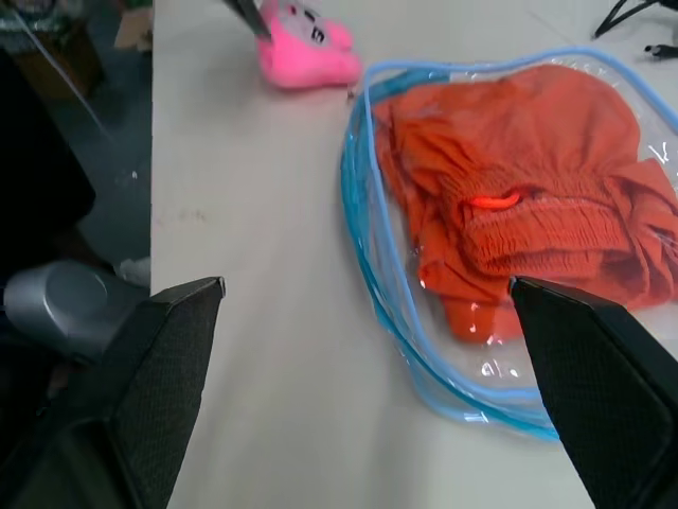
camera to pixel (295, 211) distance pls

26.9 cm

Is pixel (107, 292) nearer than 60 cm to the camera or not?

yes

I want to know how far pixel (504, 249) is from the camera.

20.2 cm

Please report how much more distance separates the camera from pixel (64, 332) than from pixel (292, 439).

17.8 cm

